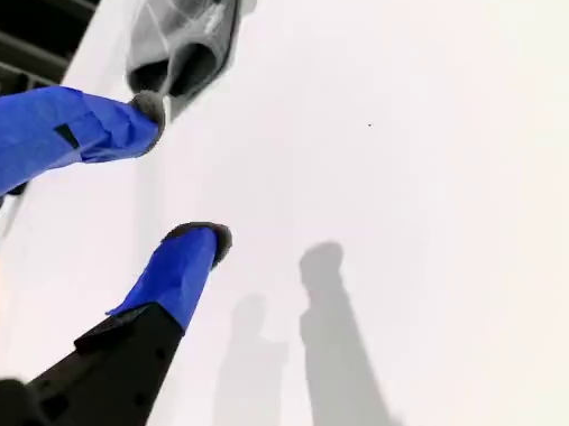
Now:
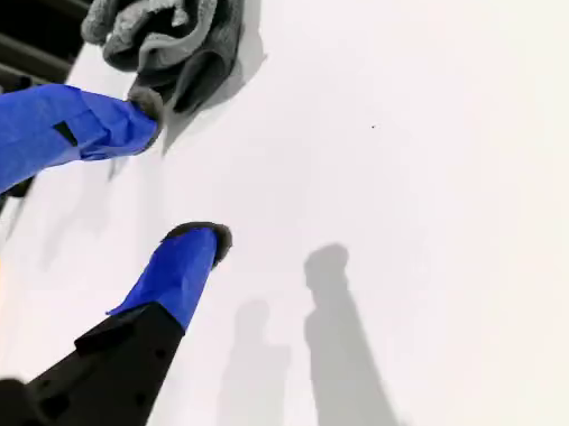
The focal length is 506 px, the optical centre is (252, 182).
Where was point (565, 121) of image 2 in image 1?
[563, 120]
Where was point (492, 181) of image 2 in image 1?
[487, 177]
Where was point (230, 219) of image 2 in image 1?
[227, 216]
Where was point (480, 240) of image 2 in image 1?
[476, 237]
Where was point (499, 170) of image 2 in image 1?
[495, 167]
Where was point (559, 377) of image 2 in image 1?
[554, 375]
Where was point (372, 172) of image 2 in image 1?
[367, 168]
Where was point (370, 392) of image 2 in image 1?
[366, 391]
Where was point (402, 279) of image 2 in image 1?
[397, 277]
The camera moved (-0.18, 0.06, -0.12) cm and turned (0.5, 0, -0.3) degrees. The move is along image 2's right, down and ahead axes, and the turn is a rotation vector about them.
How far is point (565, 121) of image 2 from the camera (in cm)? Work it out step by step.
Same point in image 1: (563, 120)
Lens distortion: small
Without the rotation = (563, 120) rotated by (-0.5, 0, 0.3) degrees = (563, 126)
Parallax in y = 126 − 121 = 5 px, too small to triangulate
Depth by eye ≈ 11.8 cm
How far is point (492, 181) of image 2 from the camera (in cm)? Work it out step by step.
Same point in image 1: (487, 177)
Lens distortion: small
Without the rotation = (487, 177) rotated by (-0.5, 0, 0.3) degrees = (487, 183)
Parallax in x = 487 − 492 = -5 px, too small to triangulate
Depth by eye ≈ 12.8 cm
